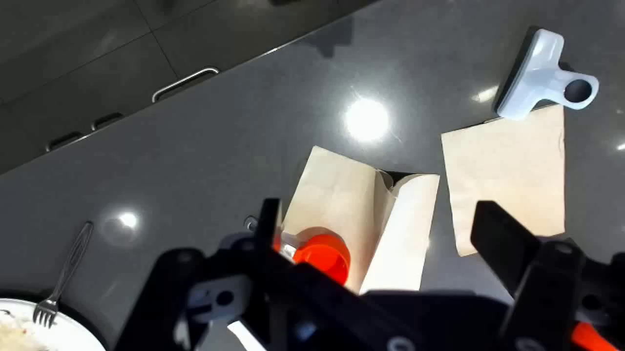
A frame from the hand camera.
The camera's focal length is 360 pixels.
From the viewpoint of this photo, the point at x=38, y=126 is 1167 mm away.
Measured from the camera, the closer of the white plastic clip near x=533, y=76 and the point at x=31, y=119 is the white plastic clip near x=533, y=76.
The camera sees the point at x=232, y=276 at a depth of 111 mm.
